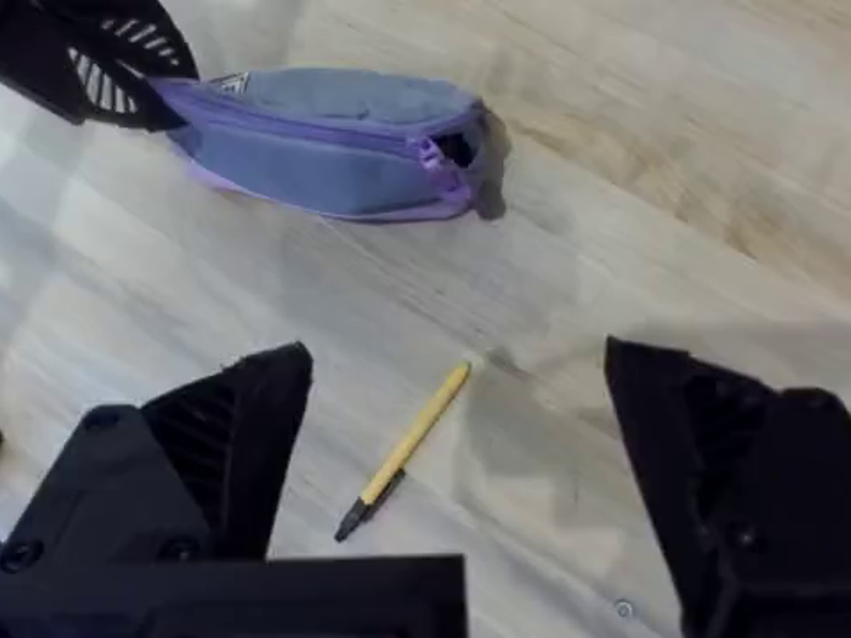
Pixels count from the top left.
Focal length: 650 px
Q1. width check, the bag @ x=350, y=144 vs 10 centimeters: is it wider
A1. no

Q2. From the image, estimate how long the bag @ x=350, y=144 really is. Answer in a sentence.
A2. That's around 19.4 centimeters.

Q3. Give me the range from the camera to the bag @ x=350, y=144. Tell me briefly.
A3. Around 34.7 centimeters.

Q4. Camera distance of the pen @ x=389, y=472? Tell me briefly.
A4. Roughly 42.5 centimeters from the viewpoint.

